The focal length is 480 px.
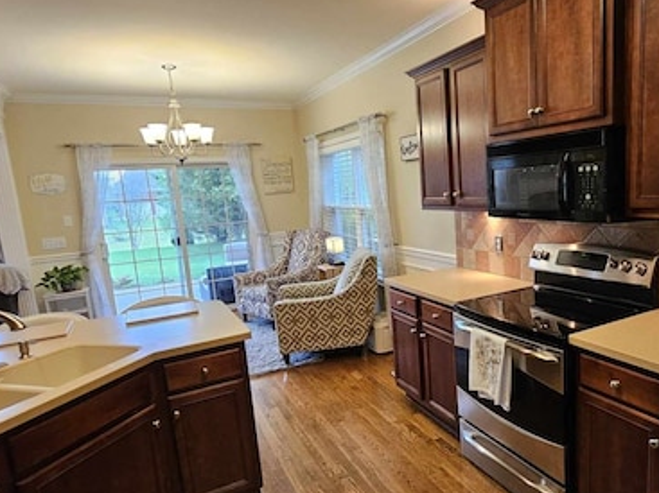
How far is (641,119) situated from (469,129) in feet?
3.83

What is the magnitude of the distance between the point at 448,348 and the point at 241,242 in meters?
4.63

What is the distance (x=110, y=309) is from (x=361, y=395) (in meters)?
3.89

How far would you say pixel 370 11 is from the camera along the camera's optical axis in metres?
3.45

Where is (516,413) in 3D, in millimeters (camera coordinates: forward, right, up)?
(2107, 863, -769)

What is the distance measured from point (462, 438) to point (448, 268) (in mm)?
1465

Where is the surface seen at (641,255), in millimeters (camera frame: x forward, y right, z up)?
(2024, 1434, -41)

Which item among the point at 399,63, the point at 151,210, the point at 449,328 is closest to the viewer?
the point at 449,328

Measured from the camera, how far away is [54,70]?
194 inches

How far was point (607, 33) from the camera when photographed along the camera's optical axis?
179 centimetres

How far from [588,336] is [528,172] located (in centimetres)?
87

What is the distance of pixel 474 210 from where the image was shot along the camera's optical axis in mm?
2870

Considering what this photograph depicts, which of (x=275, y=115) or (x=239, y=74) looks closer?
(x=239, y=74)

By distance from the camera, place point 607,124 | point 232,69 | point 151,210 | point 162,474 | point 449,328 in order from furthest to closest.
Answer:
1. point 151,210
2. point 232,69
3. point 449,328
4. point 162,474
5. point 607,124

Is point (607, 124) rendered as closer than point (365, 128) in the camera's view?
Yes

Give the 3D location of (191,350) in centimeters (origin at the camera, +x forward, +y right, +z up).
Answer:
(224, -58, -46)

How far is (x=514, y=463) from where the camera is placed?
217cm

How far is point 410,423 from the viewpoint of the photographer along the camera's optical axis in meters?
3.10

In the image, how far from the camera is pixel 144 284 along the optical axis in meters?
6.58

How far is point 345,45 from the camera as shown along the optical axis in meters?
4.27

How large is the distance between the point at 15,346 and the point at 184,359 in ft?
2.73

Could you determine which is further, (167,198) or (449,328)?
(167,198)

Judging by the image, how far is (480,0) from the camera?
243cm
